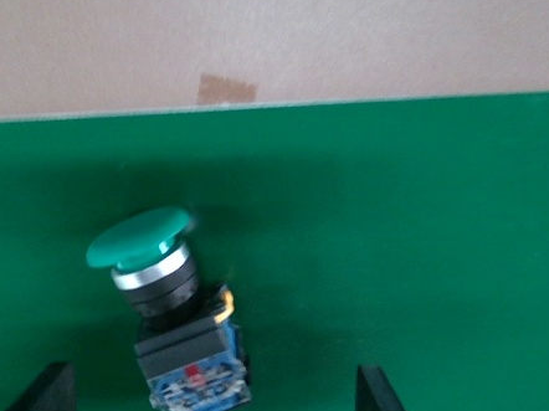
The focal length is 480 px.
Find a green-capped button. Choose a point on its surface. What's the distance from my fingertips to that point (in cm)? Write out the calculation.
Where the fingertips would meet: at (220, 378), depth ≈ 16.4 cm
Green-capped button: at (139, 241), depth ≈ 17.0 cm
Forward = object depth − fingertip depth = 17.0 − 16.4 = 0.6 cm
Right of the fingertips ≈ -2.9 cm
Down from the fingertips ≈ -4.6 cm
Distance = √(forward² + right² + down²) = √(0.6² + (-2.9)² + (-4.6)²) = 5.5 cm
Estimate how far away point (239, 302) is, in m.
0.197
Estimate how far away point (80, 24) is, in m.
0.239
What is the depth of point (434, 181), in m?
0.189
